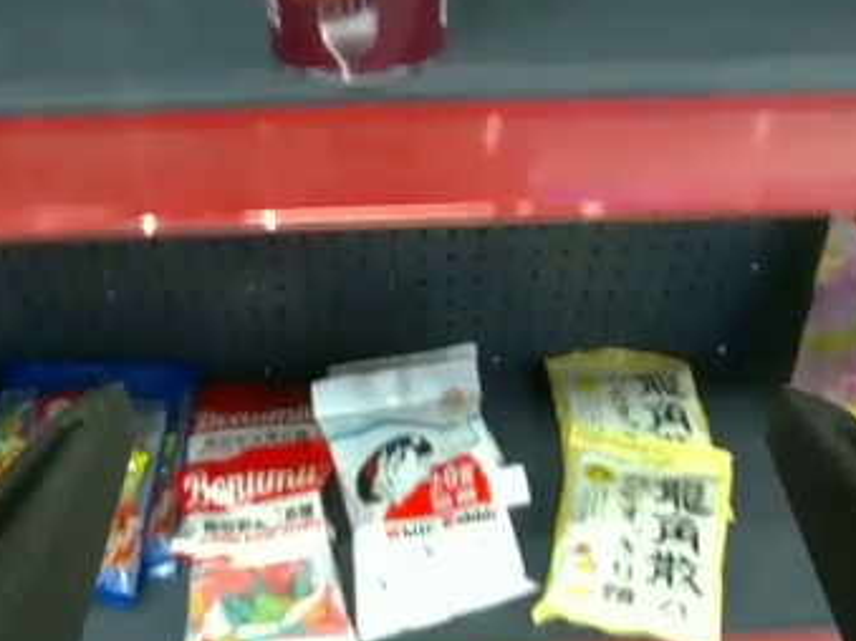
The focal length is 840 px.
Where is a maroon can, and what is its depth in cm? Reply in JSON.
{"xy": [354, 34], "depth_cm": 28.1}
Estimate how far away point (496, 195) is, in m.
0.300
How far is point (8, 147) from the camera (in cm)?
29.0
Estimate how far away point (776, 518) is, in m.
0.676
